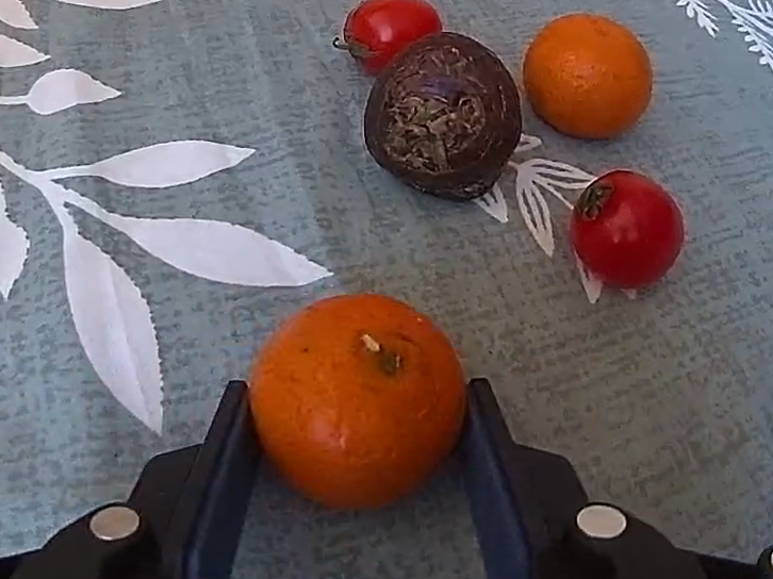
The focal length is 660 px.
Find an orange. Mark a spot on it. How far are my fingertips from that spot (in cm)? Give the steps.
Where the fingertips would meet: at (356, 402), depth ~ 13.1 cm
Orange: at (355, 395), depth ~ 10.1 cm
Ahead = object depth - fingertip depth = 10.1 - 13.1 = -3.0 cm
Right of the fingertips ~ 0.0 cm
Down from the fingertips ~ -0.9 cm
Straight-line distance = sqrt(ahead**2 + right**2 + down**2) = sqrt((-3.0)**2 + 0.0**2 + (-0.9)**2) = 3.1 cm
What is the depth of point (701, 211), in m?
0.176
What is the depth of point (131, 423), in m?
0.122
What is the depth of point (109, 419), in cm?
12.1
